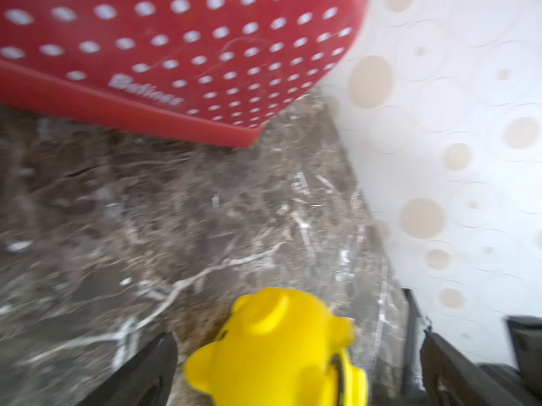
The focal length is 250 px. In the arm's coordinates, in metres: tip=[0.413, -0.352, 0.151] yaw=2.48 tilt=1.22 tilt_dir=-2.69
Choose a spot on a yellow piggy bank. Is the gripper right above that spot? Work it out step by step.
Yellow piggy bank: pixel (275, 371)
Going straight down, the gripper lands at: (144, 352)
Error right in the image ~ 0.039 m
Error up in the image ~ -0.010 m
Image right, in the arm's axes = (cos(yaw), sin(yaw)) = (cos(2.48), sin(2.48)) = (-0.789, 0.614)
Image up, in the arm's axes = (-sin(yaw), cos(yaw)) = (-0.614, -0.789)
Move = error right * image right + error up * image up = 0.039 * (-0.789, 0.614) + (-0.010) * (-0.614, -0.789) = (-0.025, 0.032) m
New position = tip + move = (0.413, -0.352) + (-0.025, 0.032) = (0.388, -0.320) m
Length of the move = sqrt((-0.025)**2 + 0.032**2) = 0.041 m
Lined up (within 0.02 m)? 0.041 >= 0.02, so no
